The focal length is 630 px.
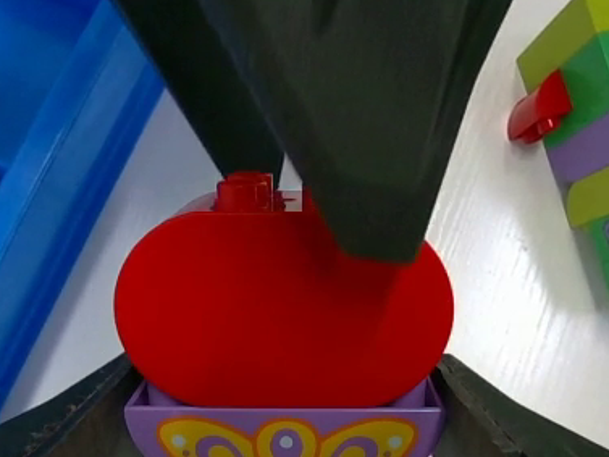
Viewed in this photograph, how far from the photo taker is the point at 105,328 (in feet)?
0.897

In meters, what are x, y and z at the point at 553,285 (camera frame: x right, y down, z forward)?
(0.116, 0.026, 0.291)

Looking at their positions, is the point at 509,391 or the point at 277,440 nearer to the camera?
the point at 277,440

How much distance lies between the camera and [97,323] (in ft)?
0.897

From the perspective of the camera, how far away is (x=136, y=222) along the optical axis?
28.3 centimetres

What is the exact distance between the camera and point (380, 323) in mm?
115

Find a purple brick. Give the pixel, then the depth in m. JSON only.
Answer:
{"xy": [280, 448], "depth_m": 0.119}

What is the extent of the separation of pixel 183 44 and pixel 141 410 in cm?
8.1

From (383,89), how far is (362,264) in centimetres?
3.7

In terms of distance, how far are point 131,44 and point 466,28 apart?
0.565ft

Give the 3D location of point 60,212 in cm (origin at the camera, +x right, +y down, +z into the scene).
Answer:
(-9.2, -0.6, 24.1)

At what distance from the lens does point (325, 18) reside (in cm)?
8.0

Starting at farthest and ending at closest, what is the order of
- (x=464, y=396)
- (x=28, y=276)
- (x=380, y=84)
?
(x=28, y=276)
(x=464, y=396)
(x=380, y=84)

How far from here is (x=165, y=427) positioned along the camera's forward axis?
0.119m

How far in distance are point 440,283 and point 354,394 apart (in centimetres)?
2.7

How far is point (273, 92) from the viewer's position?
80 mm

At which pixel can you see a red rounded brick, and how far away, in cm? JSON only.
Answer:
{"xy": [280, 296], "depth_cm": 11.4}

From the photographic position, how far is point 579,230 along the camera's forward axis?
0.296 m

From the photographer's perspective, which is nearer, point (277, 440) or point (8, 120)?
point (277, 440)
